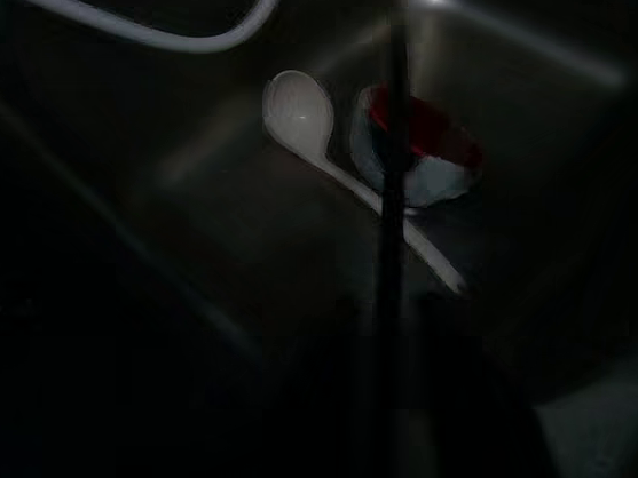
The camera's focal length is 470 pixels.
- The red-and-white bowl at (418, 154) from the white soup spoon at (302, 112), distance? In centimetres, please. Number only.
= 13.2
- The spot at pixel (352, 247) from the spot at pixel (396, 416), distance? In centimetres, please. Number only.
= 26.9
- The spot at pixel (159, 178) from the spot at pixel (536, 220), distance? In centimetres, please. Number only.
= 29.2
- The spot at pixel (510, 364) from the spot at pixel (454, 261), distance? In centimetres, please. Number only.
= 8.7
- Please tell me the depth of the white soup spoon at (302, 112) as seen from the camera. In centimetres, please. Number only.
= 40.4
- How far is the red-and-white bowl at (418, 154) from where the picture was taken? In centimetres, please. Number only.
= 31.5
